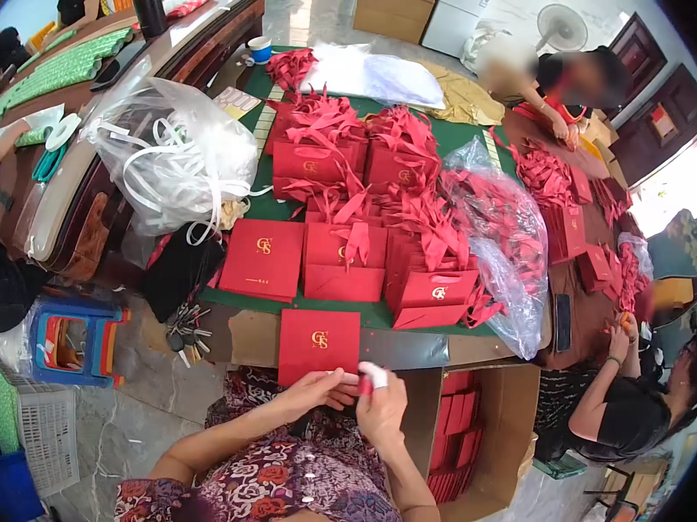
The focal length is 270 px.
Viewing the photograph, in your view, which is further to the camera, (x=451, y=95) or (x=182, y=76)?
(x=451, y=95)

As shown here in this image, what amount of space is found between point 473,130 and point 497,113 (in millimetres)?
187

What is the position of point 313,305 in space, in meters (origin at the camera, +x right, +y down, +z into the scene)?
(-0.062, 0.080, 0.476)

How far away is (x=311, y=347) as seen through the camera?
1.484 feet

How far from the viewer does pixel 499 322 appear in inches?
20.38

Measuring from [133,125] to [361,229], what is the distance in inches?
17.26

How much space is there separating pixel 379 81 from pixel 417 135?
0.893ft

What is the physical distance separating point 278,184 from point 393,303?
0.305m

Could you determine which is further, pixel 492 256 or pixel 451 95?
pixel 451 95

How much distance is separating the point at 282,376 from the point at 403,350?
0.231m

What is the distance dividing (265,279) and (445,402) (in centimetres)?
65.0

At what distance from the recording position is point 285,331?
45.7 centimetres

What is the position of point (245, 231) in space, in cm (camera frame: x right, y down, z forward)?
(-19.2, -5.6, 47.8)

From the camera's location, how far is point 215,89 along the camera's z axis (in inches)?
22.88

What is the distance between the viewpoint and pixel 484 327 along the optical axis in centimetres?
51.4

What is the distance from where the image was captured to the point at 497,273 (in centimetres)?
43.6

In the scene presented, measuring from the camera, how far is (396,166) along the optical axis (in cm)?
49.4

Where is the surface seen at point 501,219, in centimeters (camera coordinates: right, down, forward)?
(32.3, -8.6, 49.7)

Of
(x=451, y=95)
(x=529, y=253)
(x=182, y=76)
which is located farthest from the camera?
(x=451, y=95)

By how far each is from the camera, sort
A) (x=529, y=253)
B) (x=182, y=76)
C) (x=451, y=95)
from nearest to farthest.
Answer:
(x=182, y=76), (x=529, y=253), (x=451, y=95)

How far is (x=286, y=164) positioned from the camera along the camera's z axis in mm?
457

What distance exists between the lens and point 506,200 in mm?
497

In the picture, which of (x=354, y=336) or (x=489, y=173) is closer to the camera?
(x=354, y=336)
